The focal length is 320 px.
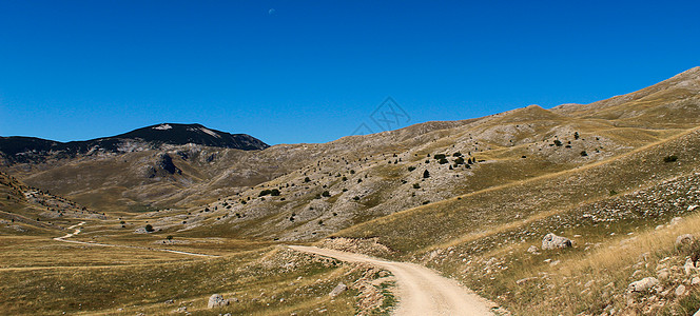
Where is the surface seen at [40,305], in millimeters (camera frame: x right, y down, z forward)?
(-29340, 14045, 30297)

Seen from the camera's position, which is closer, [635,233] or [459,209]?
[635,233]

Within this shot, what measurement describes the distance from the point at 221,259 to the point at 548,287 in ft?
136

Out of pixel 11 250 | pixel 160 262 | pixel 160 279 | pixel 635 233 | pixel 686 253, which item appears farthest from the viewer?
pixel 11 250

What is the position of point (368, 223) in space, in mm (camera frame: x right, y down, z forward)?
(3941, 14074, 68250)

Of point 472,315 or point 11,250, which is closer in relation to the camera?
point 472,315

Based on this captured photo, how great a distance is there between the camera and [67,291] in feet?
109

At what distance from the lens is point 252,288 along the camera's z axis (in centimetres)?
3338

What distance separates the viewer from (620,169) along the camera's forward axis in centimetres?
4844

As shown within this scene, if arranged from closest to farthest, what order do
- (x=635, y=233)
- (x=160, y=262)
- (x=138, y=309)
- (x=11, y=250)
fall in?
(x=635, y=233)
(x=138, y=309)
(x=160, y=262)
(x=11, y=250)

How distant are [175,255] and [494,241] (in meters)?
63.6

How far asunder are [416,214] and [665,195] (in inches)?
1464

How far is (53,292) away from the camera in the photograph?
33000 millimetres

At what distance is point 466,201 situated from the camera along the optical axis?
5909cm

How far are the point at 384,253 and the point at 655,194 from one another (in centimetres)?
3137

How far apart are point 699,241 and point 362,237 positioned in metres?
48.9

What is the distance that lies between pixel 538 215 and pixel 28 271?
61742mm

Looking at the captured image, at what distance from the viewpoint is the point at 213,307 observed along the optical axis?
90.7 feet

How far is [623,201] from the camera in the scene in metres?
30.4

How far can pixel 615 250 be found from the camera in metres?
19.0

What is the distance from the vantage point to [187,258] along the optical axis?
61.6 metres

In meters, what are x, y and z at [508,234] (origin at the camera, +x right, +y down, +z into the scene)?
(16.90, 8.14, 34.03)

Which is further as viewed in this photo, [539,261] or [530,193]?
[530,193]
